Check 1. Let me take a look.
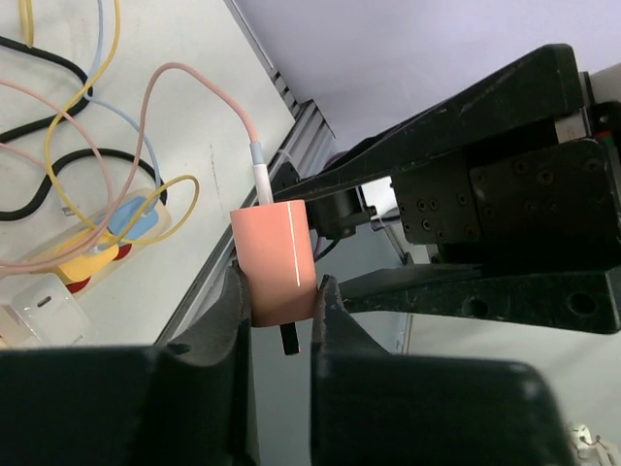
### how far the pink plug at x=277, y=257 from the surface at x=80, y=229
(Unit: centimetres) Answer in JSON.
{"estimate_cm": 26.2}

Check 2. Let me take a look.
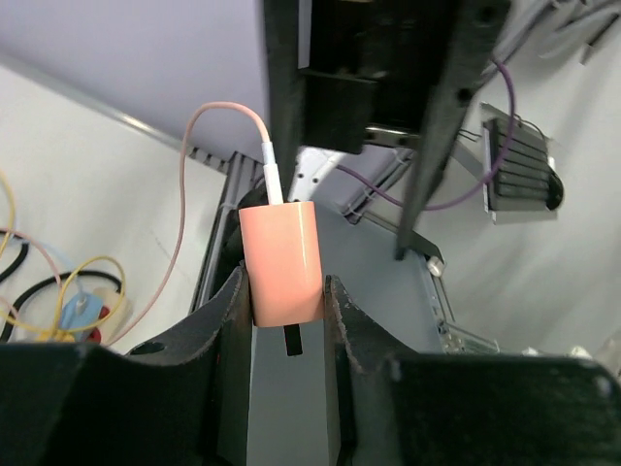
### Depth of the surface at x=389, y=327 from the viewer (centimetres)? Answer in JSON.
{"estimate_cm": 73.1}

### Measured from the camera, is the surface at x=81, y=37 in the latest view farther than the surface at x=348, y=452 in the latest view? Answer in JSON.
{"estimate": true}

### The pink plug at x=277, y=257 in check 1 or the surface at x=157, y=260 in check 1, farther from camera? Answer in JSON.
{"estimate": "surface at x=157, y=260 in check 1"}

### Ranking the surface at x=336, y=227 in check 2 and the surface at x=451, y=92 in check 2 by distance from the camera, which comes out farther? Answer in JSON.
{"estimate": "surface at x=336, y=227 in check 2"}

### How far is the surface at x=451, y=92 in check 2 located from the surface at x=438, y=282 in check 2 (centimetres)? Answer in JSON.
{"estimate_cm": 82.8}

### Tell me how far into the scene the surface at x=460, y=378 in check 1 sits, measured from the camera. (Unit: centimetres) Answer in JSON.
{"estimate_cm": 3.2}

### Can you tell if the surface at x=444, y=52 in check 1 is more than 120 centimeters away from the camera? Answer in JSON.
{"estimate": false}

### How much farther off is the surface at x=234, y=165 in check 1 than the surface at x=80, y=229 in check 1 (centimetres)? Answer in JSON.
{"estimate_cm": 20.0}

